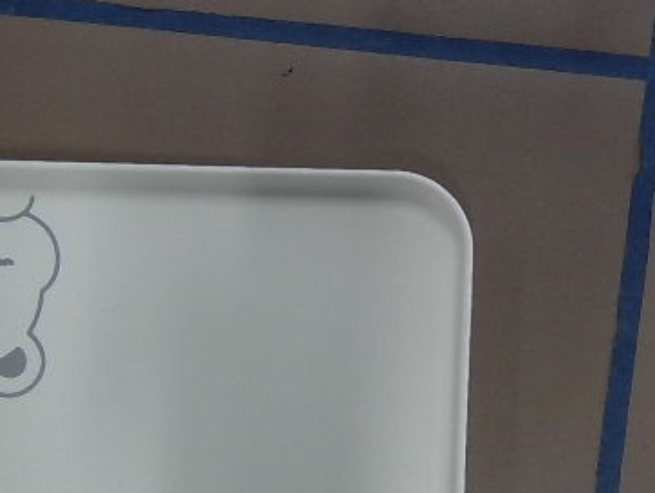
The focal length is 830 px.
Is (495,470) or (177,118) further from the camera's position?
(177,118)

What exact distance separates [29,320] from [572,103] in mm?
258

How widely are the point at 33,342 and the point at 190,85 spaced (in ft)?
0.441

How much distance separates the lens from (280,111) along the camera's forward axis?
1.225ft

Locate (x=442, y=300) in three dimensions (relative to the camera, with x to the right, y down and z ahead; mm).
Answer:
(50, 23, 358)

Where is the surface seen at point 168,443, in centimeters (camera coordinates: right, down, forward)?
(-7.0, 8.7, 36.9)

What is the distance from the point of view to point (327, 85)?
37.2 centimetres

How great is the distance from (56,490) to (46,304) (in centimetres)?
8.3

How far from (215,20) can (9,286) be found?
15.0cm

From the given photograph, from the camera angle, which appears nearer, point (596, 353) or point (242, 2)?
point (596, 353)

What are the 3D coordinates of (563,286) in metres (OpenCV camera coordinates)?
(0.102, 0.017, 0.355)

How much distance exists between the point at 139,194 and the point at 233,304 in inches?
2.54

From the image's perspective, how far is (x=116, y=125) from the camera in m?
0.381

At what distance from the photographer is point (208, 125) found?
0.376m

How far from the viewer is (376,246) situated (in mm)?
363

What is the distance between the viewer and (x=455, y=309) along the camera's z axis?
1.172 ft

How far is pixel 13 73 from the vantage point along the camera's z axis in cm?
38.7

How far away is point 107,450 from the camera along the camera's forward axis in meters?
0.371

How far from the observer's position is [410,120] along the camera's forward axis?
1.205 feet

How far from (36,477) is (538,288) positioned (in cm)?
23.7
